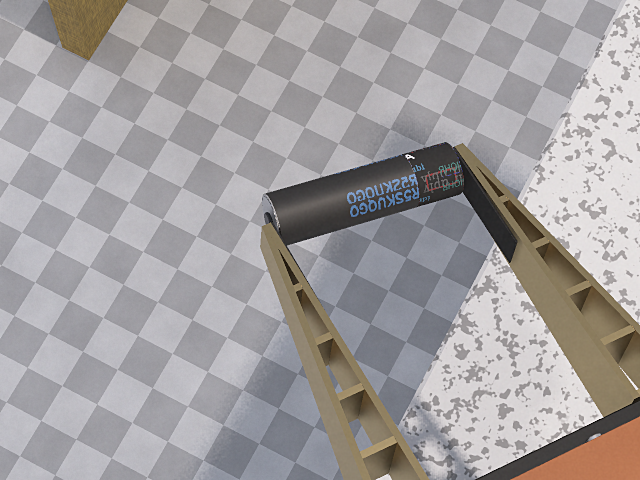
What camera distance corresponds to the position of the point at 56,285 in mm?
1585

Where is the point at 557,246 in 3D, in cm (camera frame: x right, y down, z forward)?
(7.6, 0.2, 53.0)

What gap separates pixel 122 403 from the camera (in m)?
1.545

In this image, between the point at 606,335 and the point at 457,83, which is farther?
the point at 457,83

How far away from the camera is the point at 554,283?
0.522m

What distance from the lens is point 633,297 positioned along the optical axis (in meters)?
0.672

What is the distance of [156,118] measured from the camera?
1.647 metres

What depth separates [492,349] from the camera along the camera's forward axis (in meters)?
0.664

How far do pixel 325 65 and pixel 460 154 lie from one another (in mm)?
1130

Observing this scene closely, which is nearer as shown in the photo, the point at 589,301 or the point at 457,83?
the point at 589,301

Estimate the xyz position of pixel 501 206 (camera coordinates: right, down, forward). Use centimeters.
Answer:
(5.9, -1.1, 53.8)

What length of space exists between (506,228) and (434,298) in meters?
1.049

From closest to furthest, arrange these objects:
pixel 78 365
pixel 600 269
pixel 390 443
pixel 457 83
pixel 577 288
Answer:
pixel 390 443 → pixel 577 288 → pixel 600 269 → pixel 78 365 → pixel 457 83

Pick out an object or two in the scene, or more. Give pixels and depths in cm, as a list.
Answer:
- battery (364, 193): 53.7 cm

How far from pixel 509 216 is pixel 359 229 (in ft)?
3.514

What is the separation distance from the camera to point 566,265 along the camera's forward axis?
1.739 ft

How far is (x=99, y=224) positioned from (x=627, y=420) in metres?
1.152

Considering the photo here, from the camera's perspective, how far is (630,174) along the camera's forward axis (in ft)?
2.266
